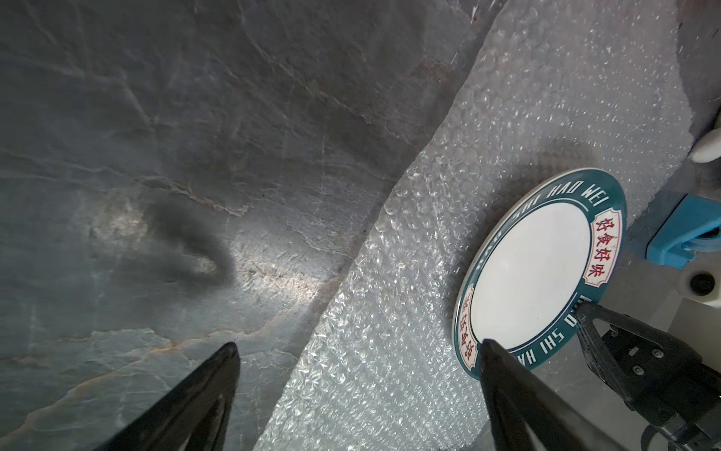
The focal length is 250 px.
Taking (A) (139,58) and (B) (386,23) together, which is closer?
(A) (139,58)

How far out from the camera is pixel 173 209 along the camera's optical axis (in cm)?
9.5

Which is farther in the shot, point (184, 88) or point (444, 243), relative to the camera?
point (444, 243)

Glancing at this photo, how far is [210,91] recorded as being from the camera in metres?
0.09

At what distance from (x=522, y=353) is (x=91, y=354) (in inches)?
12.35

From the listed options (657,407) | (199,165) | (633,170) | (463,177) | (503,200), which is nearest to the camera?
(199,165)

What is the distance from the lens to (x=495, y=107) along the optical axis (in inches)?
5.72

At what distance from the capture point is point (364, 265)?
0.14m

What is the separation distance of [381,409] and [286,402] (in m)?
0.08

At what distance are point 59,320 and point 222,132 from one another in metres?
0.09

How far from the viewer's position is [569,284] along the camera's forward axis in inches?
9.60

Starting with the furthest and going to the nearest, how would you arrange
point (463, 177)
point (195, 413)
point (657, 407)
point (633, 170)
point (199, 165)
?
1. point (633, 170)
2. point (657, 407)
3. point (463, 177)
4. point (199, 165)
5. point (195, 413)

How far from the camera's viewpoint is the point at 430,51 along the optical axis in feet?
0.39

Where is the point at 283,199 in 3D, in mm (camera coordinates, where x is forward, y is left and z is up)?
(112, 34, 8)

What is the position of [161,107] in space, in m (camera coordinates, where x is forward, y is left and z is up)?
(0.084, 0.066, 0.034)

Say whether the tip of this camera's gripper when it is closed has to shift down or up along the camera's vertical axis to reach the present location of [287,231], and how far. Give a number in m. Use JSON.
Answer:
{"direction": "up", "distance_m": 0.045}

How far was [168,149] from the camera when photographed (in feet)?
0.29

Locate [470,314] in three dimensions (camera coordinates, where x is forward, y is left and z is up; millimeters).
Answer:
(193, -85, -69)

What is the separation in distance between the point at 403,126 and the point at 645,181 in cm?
33.2

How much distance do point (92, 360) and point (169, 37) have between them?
0.385ft

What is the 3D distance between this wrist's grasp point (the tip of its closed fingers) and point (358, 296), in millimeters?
54

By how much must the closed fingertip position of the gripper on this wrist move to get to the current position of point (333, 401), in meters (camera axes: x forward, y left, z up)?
(0.075, 0.018, -0.066)

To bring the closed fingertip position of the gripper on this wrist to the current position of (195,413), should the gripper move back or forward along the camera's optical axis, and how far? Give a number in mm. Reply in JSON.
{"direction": "back", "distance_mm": 25}

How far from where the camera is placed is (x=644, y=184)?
0.28 meters

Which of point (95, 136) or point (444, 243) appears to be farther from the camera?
point (444, 243)

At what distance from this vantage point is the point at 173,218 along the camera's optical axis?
96mm

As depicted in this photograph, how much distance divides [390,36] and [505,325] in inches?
9.15
